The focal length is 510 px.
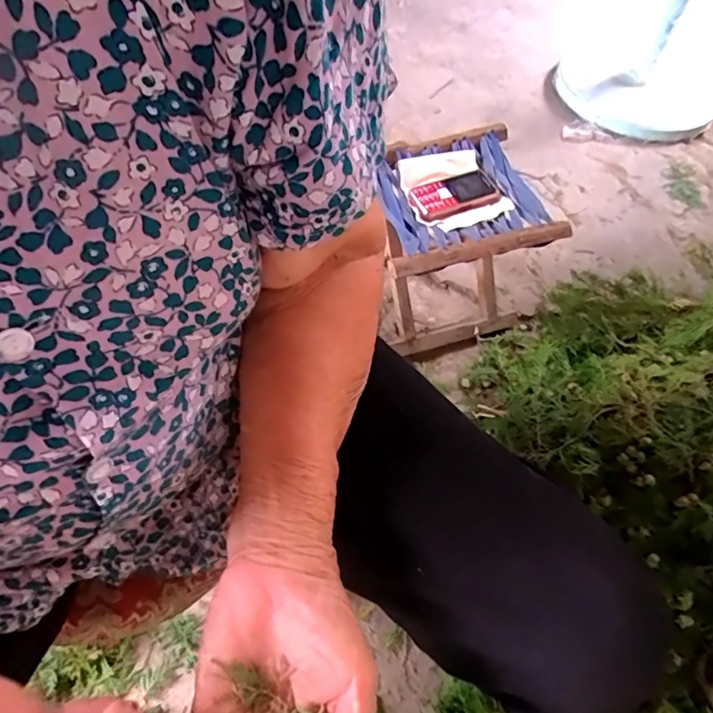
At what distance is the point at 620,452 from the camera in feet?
1.983

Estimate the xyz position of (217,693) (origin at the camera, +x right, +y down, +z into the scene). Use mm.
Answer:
(-66, 159, 242)

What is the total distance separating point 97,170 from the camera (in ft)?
0.586

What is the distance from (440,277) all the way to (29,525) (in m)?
0.798

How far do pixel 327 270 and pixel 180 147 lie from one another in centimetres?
12.6

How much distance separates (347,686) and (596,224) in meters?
1.017

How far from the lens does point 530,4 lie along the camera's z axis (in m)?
1.399

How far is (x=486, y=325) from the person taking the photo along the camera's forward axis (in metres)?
0.864

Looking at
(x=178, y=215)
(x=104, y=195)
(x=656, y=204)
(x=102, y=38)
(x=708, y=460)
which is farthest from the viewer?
(x=656, y=204)

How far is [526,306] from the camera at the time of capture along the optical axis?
91.8 cm

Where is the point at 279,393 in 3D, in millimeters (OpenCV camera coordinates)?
(-43, 20, 285)

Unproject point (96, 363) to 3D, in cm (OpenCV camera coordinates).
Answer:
(-11.2, 0.3, 22.1)

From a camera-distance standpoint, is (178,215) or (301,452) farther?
(301,452)

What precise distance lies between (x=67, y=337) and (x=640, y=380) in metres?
0.671

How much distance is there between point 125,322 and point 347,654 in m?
0.180

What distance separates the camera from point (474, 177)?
73.6cm

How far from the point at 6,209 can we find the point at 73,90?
0.049 meters

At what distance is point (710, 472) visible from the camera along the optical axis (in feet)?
1.814

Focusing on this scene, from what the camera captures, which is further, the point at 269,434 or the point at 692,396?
the point at 692,396

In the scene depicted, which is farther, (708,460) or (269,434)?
(708,460)

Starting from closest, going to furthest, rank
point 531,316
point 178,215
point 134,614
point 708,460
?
point 178,215
point 134,614
point 708,460
point 531,316

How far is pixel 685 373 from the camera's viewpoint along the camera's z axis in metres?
0.681

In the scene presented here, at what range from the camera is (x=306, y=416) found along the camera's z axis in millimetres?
282
